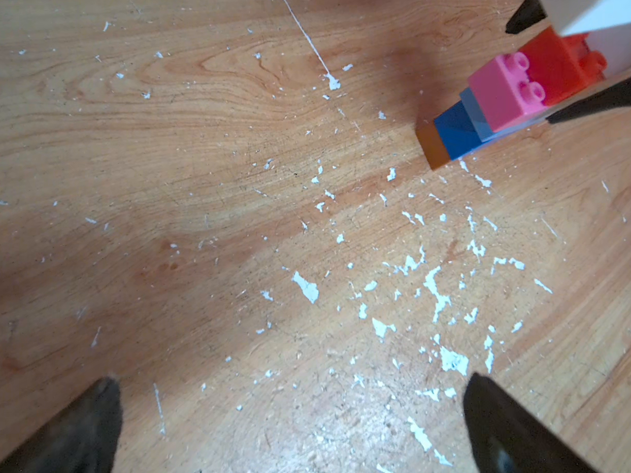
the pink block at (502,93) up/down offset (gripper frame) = Up: 0.051 m
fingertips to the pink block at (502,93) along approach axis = 0.123 m
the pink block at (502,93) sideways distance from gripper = Right: 0.112 m
